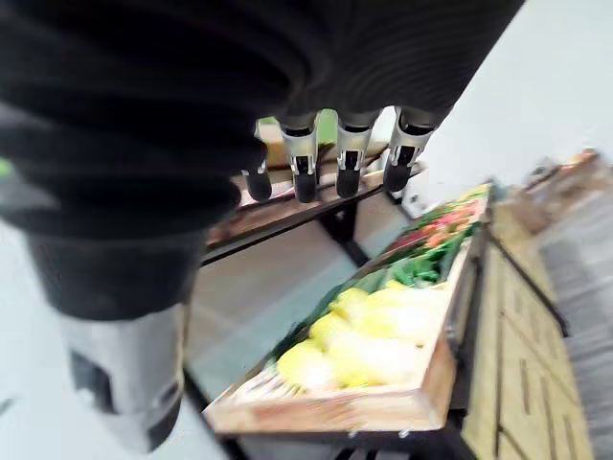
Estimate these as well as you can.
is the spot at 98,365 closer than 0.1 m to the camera Yes.
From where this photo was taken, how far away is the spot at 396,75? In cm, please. I'd say 7.0 cm.
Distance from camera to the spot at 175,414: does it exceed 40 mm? Yes.
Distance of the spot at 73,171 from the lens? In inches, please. I'd estimate 1.9 in.
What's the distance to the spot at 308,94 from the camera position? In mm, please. About 75 mm from the camera.
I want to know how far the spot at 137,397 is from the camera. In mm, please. About 73 mm from the camera.
